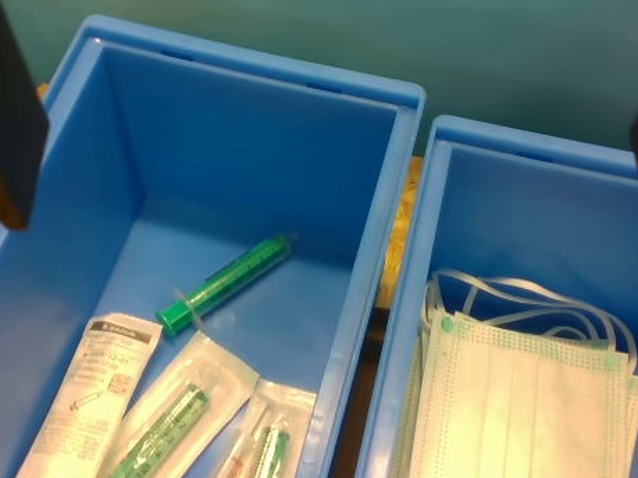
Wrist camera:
Is pixel (x=29, y=45) or pixel (x=117, y=318) the nearer one? Answer: pixel (x=117, y=318)
Is pixel (x=264, y=310) or pixel (x=71, y=474) the nearer one? Answer: pixel (x=71, y=474)
Is pixel (x=412, y=475) or pixel (x=270, y=22) the nearer one? Answer: pixel (x=412, y=475)
Guess how far pixel (x=595, y=455) is from the lens. Answer in m. Just the number. Answer: 0.389
Pixel (x=264, y=310) and pixel (x=29, y=45): distance? Answer in m. Just the number. Answer: 0.219
